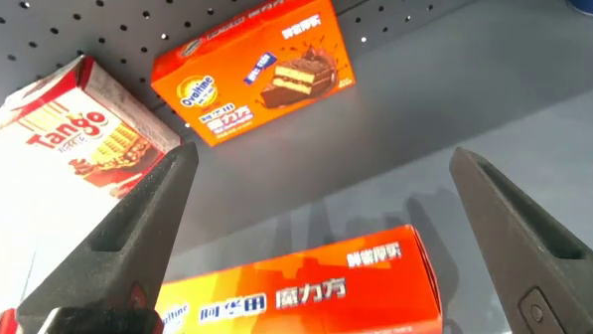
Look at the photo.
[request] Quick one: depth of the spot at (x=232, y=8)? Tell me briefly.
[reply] About 29.9 cm.
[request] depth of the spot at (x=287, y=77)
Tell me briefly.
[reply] I'd estimate 32.1 cm.
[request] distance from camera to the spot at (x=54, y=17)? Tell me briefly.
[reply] Approximately 26.9 cm.
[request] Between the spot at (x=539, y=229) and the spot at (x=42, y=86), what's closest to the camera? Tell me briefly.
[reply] It looks like the spot at (x=539, y=229) is nearer.
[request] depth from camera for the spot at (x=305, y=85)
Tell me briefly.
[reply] Approximately 33.2 cm.
